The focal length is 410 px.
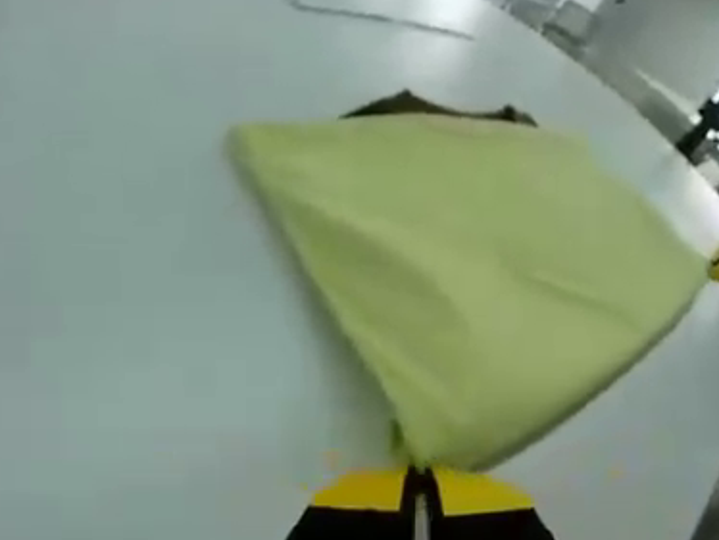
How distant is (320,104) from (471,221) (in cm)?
13.1

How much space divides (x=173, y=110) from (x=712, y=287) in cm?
48.3

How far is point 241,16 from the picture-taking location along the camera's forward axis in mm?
339

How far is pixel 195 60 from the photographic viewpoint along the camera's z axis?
0.259 metres

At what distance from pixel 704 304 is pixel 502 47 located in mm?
496

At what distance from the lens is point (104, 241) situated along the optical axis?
14.7 cm

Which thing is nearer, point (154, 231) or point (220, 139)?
point (154, 231)

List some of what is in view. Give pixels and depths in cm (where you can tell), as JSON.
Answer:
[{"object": "white table", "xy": [35, 268]}, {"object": "yellow-green garment", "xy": [458, 277], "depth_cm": 17.4}]

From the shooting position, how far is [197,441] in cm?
11.3

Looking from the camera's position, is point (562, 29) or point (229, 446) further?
point (562, 29)

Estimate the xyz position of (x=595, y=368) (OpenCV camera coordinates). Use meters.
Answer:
(0.108, 0.045, 0.163)

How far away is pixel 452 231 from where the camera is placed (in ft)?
0.646

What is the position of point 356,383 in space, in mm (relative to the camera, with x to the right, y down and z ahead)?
(-2, 40, 142)

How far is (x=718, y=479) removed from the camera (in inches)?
5.94

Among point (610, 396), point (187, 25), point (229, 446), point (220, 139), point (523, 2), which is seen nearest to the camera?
point (229, 446)

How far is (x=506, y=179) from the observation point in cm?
25.0

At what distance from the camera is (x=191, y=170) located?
18.6 cm

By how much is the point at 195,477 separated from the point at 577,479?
0.147 m
